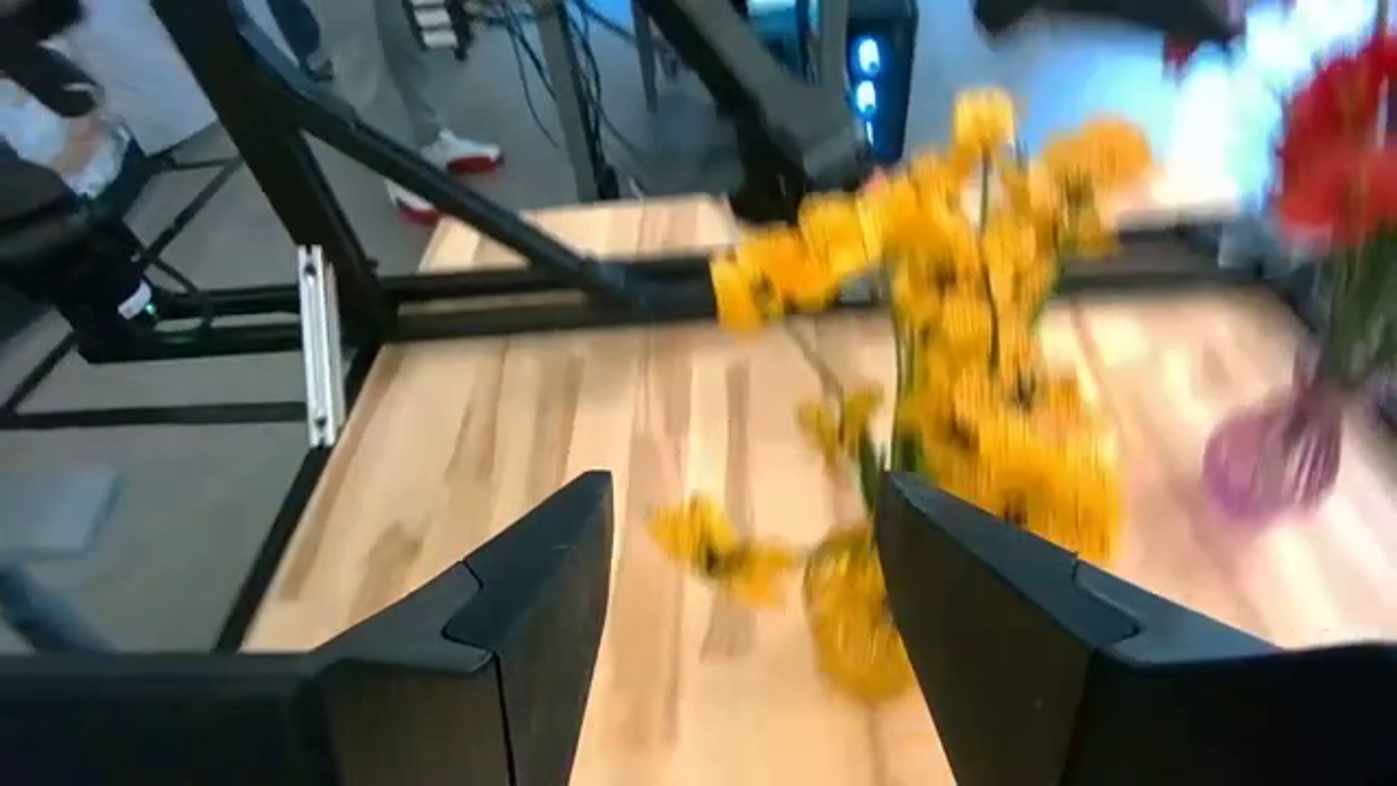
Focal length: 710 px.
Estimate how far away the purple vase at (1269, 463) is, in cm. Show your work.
Physical size ≈ 9.2 cm
Edges: (1220, 507), (1349, 393)
Size in the image = sqrt((1349 - 1220)^2 + (507 - 393)^2) = 172 px
Distance from the camera = focal length * physical size / size in the image = 710 * 9.2 / 172 = 38.0 cm
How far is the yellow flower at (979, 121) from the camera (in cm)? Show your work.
Physical size ≈ 1.9 cm
Edges: (954, 121), (1013, 121)
Size in the image = 1013 - 954 = 59 px
Distance from the camera = focal length * physical size / size in the image = 710 * 1.9 / 59 = 22.9 cm
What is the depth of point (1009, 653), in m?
0.07
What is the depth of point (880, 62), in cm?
197.0
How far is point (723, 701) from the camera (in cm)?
38.3
